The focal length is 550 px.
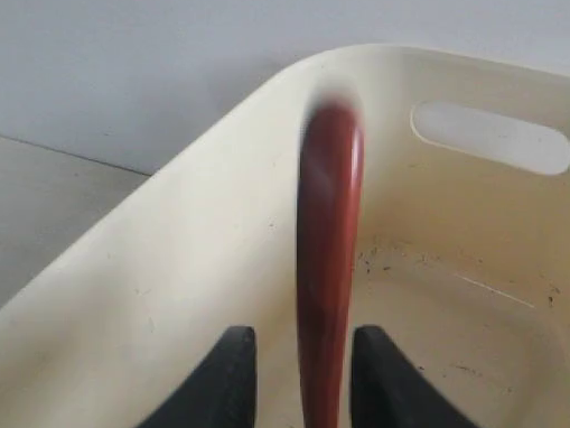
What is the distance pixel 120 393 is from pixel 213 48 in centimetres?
20.0

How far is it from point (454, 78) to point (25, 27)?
1.036ft

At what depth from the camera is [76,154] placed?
51.9 cm

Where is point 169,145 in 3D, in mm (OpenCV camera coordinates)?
(-90, -54, 432)

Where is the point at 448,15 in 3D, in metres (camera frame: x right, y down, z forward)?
(0.072, -0.087, 0.242)

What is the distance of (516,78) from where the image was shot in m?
0.240

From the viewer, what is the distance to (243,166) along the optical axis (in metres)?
0.263

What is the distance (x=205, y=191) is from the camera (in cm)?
24.8

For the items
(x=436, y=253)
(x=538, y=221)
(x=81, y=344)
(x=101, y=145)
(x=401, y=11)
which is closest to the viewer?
(x=81, y=344)

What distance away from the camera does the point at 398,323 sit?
320mm

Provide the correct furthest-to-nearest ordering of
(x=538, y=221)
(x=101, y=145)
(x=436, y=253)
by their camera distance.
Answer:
(x=101, y=145)
(x=436, y=253)
(x=538, y=221)

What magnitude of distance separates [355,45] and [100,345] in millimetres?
184

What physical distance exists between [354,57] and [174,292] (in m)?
0.143

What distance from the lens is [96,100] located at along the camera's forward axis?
43.7 cm

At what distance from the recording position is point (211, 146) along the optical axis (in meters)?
0.244

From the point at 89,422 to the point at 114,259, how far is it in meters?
0.068

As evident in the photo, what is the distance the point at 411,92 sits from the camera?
0.275 m

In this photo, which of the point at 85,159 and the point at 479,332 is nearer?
the point at 479,332

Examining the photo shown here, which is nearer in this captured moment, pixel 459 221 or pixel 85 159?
pixel 459 221

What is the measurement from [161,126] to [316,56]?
0.180 m

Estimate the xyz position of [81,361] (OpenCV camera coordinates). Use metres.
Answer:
(-0.078, 0.057, 0.217)

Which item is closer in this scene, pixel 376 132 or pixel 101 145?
pixel 376 132

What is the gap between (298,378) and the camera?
30.7 cm
